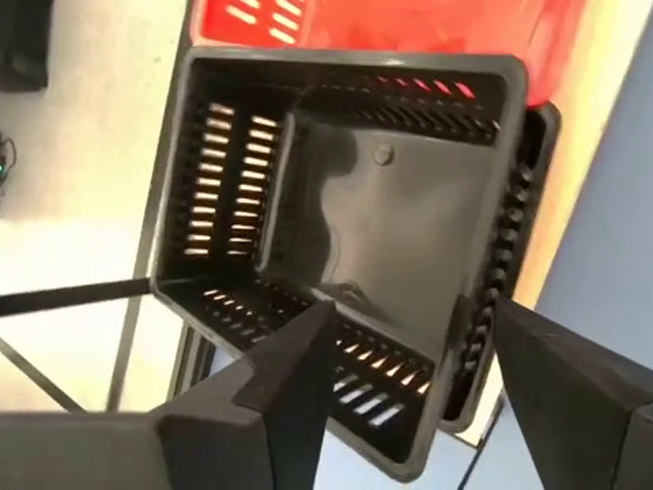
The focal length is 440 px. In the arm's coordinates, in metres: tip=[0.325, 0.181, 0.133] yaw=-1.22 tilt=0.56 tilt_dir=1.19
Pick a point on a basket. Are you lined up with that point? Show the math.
Basket: at (499, 22)
Spot straight below the gripper: (458, 308)
Offset right in the image ≈ 0.004 m
Offset up in the image ≈ 0.127 m
Image right, in the arm's axes = (cos(yaw), sin(yaw)) = (cos(-1.22), sin(-1.22)) = (0.344, -0.939)
Image up, in the arm's axes = (-sin(yaw), cos(yaw)) = (0.939, 0.344)
Move = offset right · image right + offset up · image up = 0.004 · (0.344, -0.939) + 0.127 · (0.939, 0.344) = (0.121, 0.040) m
Target = tip + move = (0.325, 0.181) + (0.121, 0.040) = (0.446, 0.221) m
Length of the move = √(0.121² + 0.040²) = 0.127 m
Lined up (within 0.02 m)? 0.127 ≥ 0.02, so no
